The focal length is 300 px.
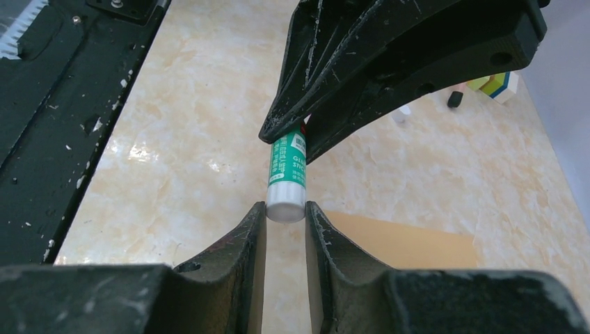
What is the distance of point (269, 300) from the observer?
11.22 inches

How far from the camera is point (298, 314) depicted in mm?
287

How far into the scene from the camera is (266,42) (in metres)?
0.446

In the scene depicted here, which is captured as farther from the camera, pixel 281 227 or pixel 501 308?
pixel 281 227

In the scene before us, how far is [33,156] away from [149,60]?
0.164 m

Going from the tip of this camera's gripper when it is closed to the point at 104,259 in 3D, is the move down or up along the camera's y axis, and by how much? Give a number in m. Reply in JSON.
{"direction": "down", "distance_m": 0.058}

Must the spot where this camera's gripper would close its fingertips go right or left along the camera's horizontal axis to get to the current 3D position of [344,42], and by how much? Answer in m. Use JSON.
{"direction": "right", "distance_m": 0.025}

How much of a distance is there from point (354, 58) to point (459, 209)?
14.31 inches

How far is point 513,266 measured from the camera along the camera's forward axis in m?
0.399

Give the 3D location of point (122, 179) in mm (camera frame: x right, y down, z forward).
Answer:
(-169, 11, 293)

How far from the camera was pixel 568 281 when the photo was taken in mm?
419

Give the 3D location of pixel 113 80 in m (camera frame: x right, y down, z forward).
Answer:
(-0.206, -0.101, 0.338)

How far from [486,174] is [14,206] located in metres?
0.580

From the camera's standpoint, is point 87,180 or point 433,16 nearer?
point 433,16

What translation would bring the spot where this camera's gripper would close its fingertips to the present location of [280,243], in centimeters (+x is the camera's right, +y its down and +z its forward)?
(-1.2, 5.7, 16.5)

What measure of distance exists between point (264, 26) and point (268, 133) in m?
0.363

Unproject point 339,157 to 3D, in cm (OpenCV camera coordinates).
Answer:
(5.8, -1.5, 39.0)

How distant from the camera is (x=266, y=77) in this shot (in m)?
0.413

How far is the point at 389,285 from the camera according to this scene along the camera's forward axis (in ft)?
0.114

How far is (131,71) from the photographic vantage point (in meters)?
0.350

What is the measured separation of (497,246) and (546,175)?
8.51 inches

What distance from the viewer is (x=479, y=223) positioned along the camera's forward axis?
414 millimetres

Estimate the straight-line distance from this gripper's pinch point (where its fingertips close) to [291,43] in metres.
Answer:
0.091

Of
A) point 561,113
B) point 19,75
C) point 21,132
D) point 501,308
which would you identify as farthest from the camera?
point 561,113

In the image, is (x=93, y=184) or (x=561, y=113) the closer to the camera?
(x=93, y=184)

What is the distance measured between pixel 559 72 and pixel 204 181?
0.735 m

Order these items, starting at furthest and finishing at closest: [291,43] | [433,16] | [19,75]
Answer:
[19,75] > [291,43] > [433,16]
